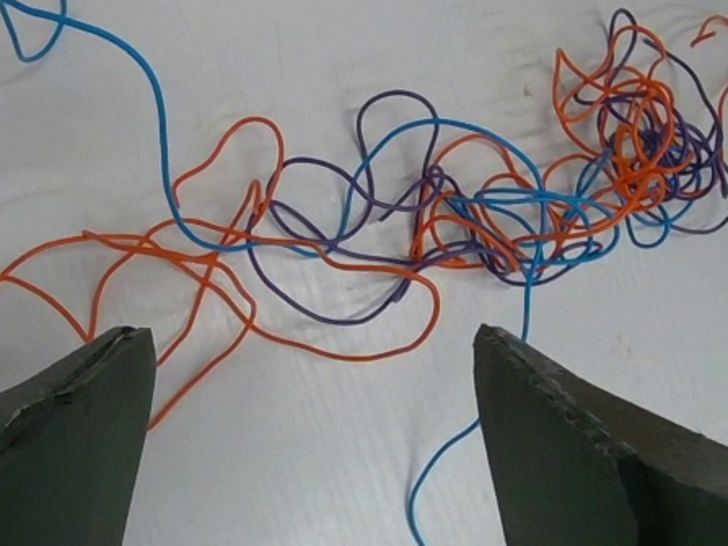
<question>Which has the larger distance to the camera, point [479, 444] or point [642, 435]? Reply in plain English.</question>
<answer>Of the pair point [479, 444] and point [642, 435], the one farther out is point [479, 444].</answer>
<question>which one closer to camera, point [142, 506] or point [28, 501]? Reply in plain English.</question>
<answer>Looking at point [142, 506] and point [28, 501], what sits nearer the lens is point [28, 501].</answer>
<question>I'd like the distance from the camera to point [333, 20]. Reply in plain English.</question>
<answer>From the lens, point [333, 20] is about 28.6 centimeters away.</answer>
